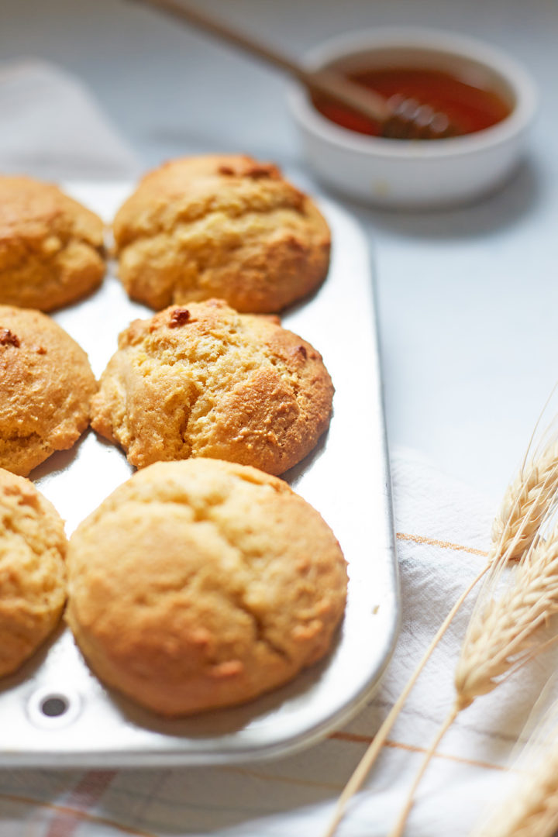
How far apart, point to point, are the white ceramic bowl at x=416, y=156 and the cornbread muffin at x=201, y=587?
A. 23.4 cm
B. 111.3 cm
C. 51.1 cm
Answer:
A.
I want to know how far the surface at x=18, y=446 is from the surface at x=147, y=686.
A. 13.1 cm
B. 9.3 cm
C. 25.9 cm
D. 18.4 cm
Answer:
B.
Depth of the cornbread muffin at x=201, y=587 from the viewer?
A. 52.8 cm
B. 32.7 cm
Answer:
B.
